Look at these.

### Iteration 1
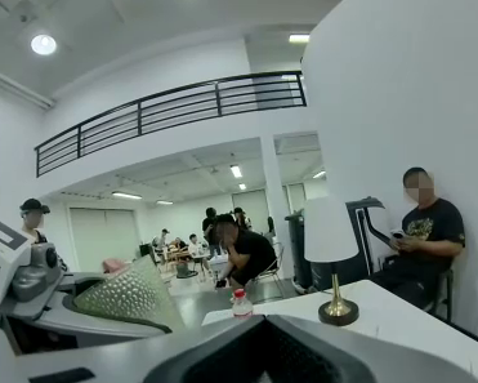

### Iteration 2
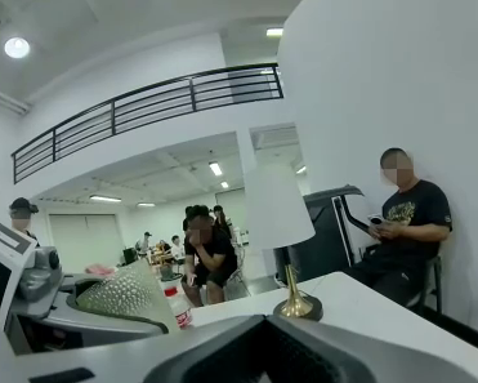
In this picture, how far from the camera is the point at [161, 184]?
Estimated at 4.98 m.

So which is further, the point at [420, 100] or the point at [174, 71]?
The more distant is the point at [174, 71].

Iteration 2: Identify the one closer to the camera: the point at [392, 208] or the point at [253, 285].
The point at [392, 208] is closer.

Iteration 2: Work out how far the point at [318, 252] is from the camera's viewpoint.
About 1.28 m.

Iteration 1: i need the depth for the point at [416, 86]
Its depth is about 0.99 m.

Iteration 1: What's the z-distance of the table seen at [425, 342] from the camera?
Close to 0.24 m.

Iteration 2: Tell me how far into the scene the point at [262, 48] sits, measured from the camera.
Close to 4.79 m.

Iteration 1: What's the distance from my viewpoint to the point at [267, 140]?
The depth is 3.08 m.

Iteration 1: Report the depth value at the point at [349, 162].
Close to 2.11 m.

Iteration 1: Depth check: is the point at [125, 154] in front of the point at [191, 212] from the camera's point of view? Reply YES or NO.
YES

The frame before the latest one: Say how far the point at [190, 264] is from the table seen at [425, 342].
Roughly 6.18 m.

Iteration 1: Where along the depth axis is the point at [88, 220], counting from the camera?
The point at [88, 220] sits about 5.13 m away.

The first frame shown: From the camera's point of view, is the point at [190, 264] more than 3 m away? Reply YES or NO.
YES

